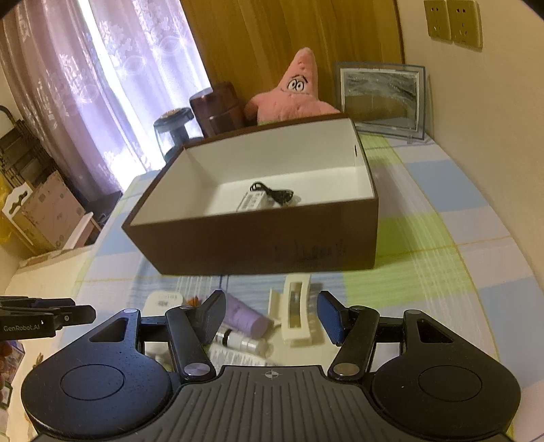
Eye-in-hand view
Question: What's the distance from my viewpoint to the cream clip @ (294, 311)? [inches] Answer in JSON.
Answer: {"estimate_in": 10.9}

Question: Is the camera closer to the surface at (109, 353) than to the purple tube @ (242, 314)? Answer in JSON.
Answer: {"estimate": true}

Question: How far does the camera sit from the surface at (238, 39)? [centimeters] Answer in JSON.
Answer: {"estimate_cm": 46.4}

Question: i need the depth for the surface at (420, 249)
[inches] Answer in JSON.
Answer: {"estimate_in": 12.3}

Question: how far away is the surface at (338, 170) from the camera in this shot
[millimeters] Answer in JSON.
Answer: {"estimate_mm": 477}

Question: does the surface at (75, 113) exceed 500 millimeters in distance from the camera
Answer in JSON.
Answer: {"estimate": true}

